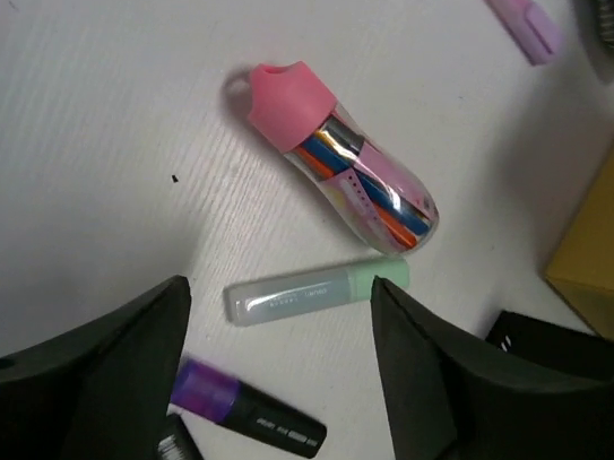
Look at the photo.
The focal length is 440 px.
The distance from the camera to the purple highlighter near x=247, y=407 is 25 centimetres.
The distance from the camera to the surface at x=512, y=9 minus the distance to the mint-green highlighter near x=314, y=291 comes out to 5 centimetres.
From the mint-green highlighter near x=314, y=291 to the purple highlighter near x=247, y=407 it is 8 centimetres.
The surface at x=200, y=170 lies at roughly 24 centimetres from the camera.
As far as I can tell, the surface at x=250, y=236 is 26 centimetres from the camera.
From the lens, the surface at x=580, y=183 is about 38 centimetres away.
